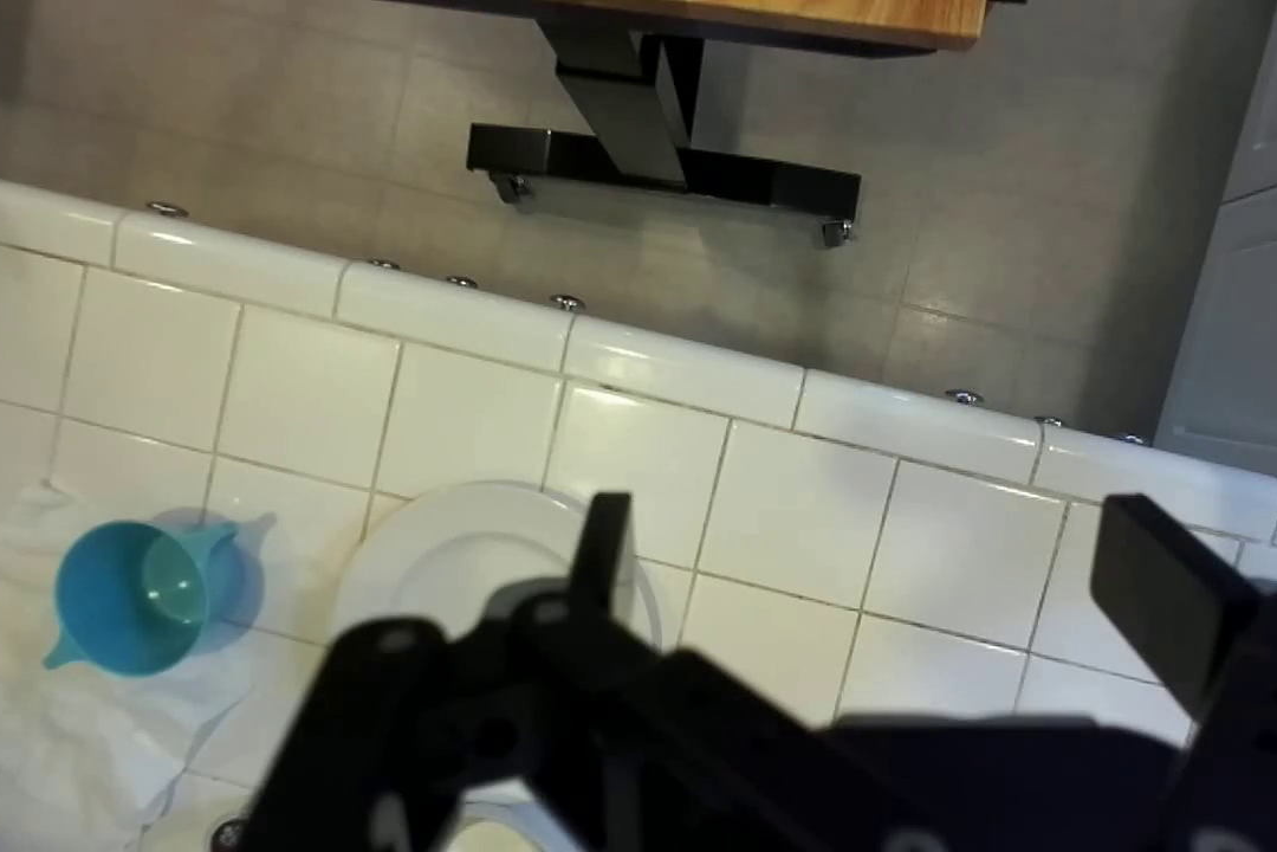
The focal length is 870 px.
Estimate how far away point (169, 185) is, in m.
1.559
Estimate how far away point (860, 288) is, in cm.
148.5
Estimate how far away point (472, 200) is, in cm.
152.3
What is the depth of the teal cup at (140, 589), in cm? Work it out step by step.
Real size: about 9.5 cm
Edges: (140, 676), (141, 523)
Size in the image = sqrt((141 - 140)^2 + (676 - 523)^2) = 153 px
Distance from the camera = focal length * real size / size in the image = 870 * 9.5 / 153 = 54.0 cm
